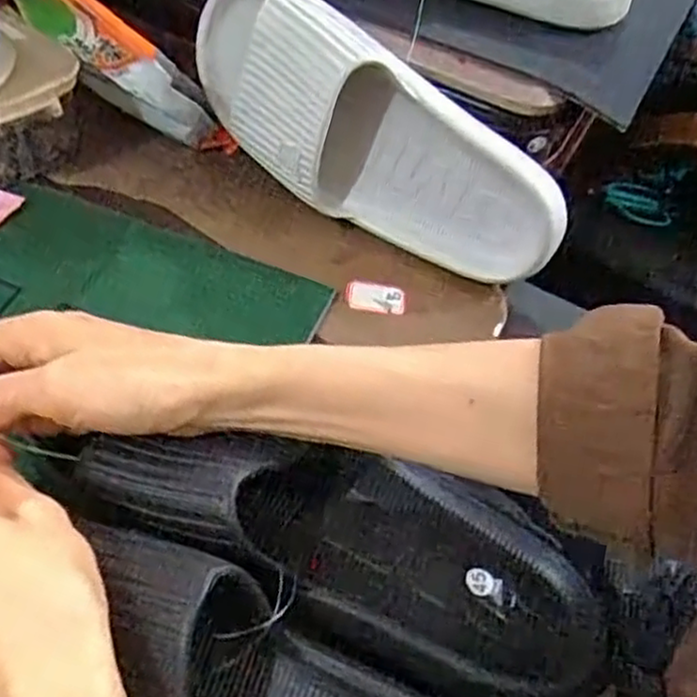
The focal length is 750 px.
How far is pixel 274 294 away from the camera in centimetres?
47.1

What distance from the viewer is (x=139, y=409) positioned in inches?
12.00

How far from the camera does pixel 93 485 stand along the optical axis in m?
0.33

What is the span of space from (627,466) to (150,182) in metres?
0.36

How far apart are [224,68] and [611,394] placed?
324 millimetres

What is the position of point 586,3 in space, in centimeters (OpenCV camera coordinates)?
(14.8, -21.5, 46.5)

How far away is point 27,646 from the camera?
24.2 centimetres

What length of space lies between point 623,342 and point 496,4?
0.950 ft

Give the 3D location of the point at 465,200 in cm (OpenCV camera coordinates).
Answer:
(7.2, -9.1, 46.2)

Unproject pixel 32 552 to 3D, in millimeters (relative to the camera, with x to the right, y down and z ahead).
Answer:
(-110, 71, 259)

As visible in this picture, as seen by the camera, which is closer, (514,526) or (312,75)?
(514,526)

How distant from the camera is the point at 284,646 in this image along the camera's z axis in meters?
0.30

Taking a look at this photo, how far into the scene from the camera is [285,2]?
44.3 centimetres

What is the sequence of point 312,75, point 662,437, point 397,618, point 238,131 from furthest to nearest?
point 238,131
point 312,75
point 397,618
point 662,437

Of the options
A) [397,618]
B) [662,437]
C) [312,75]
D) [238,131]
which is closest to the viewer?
[662,437]

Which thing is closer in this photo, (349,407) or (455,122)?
(349,407)

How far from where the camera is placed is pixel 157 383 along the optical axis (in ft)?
1.00

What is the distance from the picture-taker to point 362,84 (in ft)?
1.42

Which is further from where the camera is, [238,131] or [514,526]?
[238,131]

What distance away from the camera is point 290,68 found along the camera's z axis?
44.4cm

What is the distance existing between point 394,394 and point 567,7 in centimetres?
30.7

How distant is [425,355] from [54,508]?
162mm

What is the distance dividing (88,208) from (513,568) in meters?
0.35
